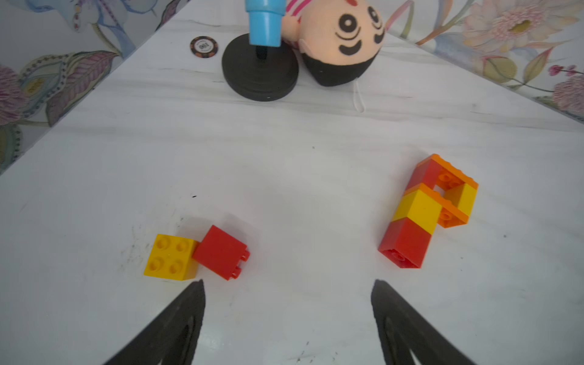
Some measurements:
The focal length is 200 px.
(1) Say whether pixel (374, 223) is located less than 14 cm from the camera that shot this. Return a boolean.
Solution: False
(2) When you look at this photo, can you tell me which of the two, pixel (191, 214) or pixel (417, 107), is positioned farther away from the camera that took it?
Solution: Between pixel (191, 214) and pixel (417, 107), the object deeper in the scene is pixel (417, 107).
(3) I'm trying to tell which is farther from the camera, pixel (407, 158) or pixel (451, 337).
Solution: Between pixel (407, 158) and pixel (451, 337), the one lying at greater depth is pixel (407, 158).
(4) pixel (406, 277) further than 50 cm from cam
Return a boolean.
Solution: False
(5) From the viewpoint of this shot, is pixel (522, 220) under 10 cm away? Return a boolean.
Solution: False
